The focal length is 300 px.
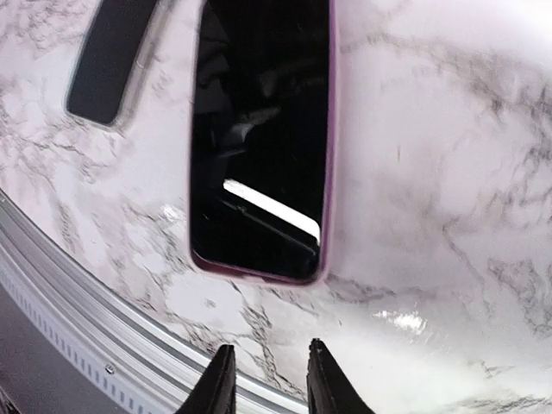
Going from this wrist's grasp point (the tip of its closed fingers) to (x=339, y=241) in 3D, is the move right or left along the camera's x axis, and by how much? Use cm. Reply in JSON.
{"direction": "right", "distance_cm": 3.3}

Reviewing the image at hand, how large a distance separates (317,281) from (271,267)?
26mm

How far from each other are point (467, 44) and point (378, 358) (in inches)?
6.74

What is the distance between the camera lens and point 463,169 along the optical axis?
0.12 meters

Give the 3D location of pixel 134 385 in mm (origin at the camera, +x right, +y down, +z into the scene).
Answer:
(-113, 151, 200)

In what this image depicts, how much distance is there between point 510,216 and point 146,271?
0.21 metres

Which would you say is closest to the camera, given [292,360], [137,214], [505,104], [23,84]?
[505,104]

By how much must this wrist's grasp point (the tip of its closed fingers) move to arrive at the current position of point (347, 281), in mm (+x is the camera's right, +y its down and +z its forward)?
(38, -14, 48)

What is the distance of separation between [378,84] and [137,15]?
6.07 inches

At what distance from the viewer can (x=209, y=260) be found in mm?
148

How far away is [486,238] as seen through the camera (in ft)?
0.39

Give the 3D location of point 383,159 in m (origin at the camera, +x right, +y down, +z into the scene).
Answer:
(0.054, -0.021, 0.131)

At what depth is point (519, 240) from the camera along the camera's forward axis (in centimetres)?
11.3

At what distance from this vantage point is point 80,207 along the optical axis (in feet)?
0.64

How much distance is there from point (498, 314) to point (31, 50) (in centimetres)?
43.7

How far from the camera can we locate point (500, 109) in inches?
4.34

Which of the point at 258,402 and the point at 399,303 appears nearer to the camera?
the point at 399,303

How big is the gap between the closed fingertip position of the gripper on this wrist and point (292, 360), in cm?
7.2

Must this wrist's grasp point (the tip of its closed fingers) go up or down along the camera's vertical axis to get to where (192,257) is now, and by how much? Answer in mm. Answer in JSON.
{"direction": "up", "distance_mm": 24}

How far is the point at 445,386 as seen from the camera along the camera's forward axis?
128mm

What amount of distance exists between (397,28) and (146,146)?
0.514 ft

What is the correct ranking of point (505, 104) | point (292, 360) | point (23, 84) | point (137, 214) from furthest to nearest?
1. point (23, 84)
2. point (137, 214)
3. point (292, 360)
4. point (505, 104)

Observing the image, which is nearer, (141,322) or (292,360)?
(292,360)

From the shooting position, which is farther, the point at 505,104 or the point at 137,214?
the point at 137,214

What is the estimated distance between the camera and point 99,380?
0.22 meters

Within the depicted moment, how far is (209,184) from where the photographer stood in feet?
0.47

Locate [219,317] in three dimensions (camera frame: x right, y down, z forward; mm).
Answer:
(-29, 66, 165)
